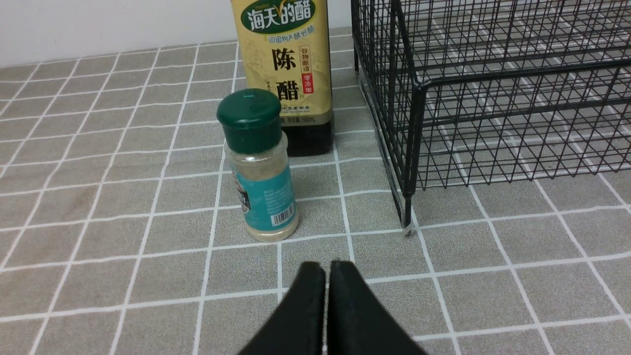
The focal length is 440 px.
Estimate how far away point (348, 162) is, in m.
0.359
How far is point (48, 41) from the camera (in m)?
0.530
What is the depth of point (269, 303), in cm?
26.7
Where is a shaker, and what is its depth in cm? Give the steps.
Location: (259, 167)
Edges: (232, 172), (287, 158)
Apparent size = sqrt((287 - 232)^2 + (172 - 158)^2) = 57 px
True size: about 3.4 cm
Distance from the camera = focal length * true size / apparent size = 440 * 3.4 / 57 = 26.2 cm
